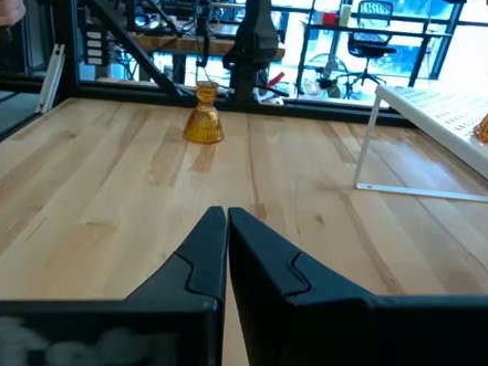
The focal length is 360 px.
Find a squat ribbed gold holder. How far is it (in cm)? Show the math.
Location: (203, 132)
Edges: (203, 82), (203, 143)
Span in pixels = 143 - 82 = 61 px
Physical span: about 9.7 cm
Depth = focal length * physical span / span in pixels = 360 * 9.7 / 61 = 57.2 cm
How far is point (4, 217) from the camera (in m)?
0.37
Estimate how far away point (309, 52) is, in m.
3.15
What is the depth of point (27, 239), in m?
0.34
